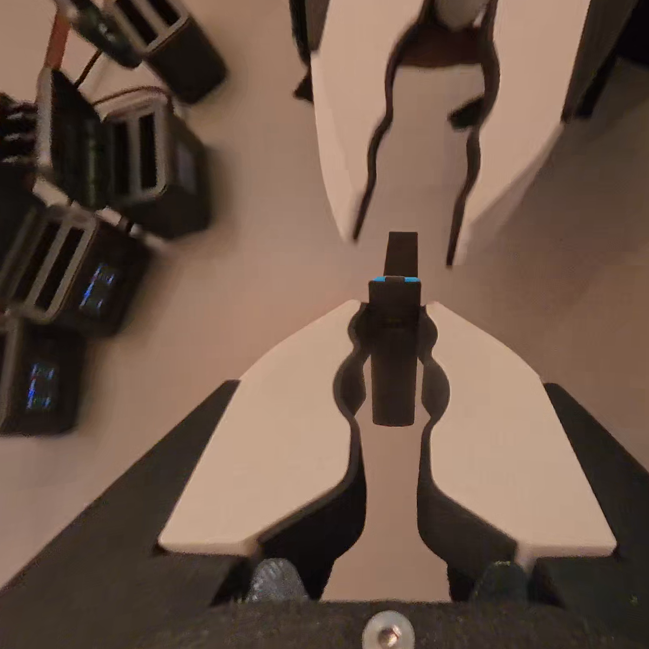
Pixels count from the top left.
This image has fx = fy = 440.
| the black battery seen at 391,360 depth (from camera) | 5 inches |
| the spot at pixel 272,156 to the black battery seen at 391,360 straight line | 10 inches |
| proximity winner the spot at pixel 570,354 vs the spot at pixel 200,277 | The spot at pixel 570,354 |
| the spot at pixel 272,156 observed depth | 13 inches |
| Euclidean distance the spot at pixel 18,515 to the spot at pixel 450,519 | 14 inches |
| farther one between the spot at pixel 65,419 and the spot at pixel 450,519 | The spot at pixel 65,419 |
| the spot at pixel 200,277 distance from the spot at pixel 570,354 | 10 inches |
